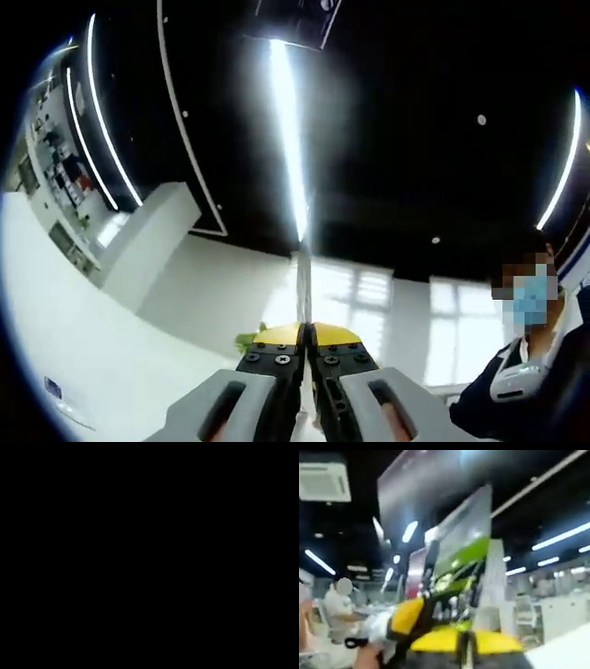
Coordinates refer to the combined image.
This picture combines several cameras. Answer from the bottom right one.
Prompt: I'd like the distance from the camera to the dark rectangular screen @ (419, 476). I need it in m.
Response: 0.73 metres.

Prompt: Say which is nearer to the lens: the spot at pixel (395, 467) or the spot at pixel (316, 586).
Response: The spot at pixel (395, 467).

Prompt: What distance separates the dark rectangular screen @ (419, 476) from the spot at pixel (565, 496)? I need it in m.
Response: 3.50 metres.

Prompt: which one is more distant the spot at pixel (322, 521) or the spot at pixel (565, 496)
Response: The spot at pixel (322, 521).

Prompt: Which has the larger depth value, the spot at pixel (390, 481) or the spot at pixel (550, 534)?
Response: The spot at pixel (550, 534).

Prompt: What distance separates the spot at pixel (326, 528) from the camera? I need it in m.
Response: 3.98 metres.

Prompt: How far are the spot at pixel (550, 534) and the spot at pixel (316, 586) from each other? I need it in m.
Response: 7.02 metres.

